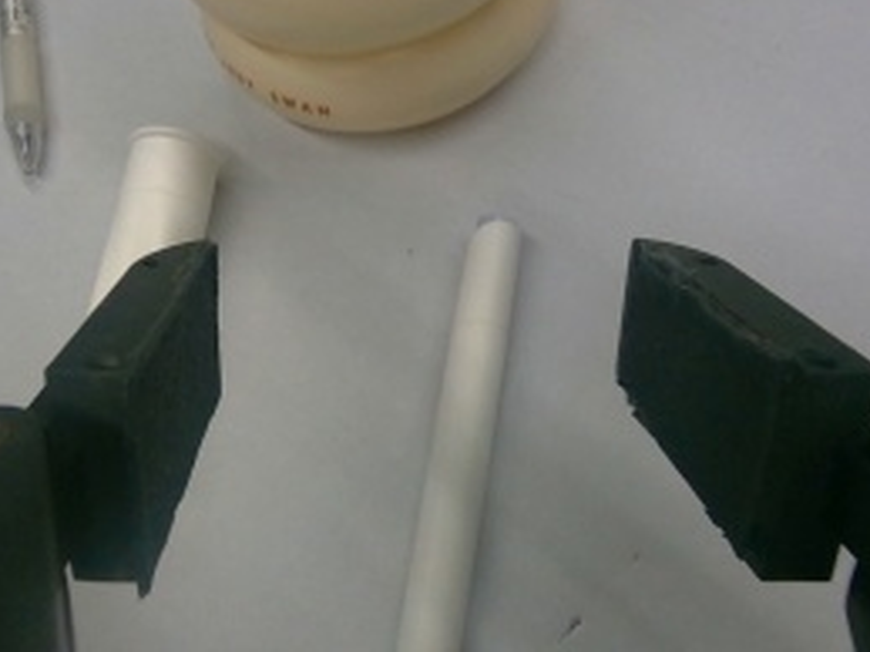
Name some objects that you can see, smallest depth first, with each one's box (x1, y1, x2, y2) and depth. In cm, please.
white cylinder: [396, 218, 521, 652]; 15.4 cm
white cylinder: [91, 128, 222, 309]; 18.6 cm

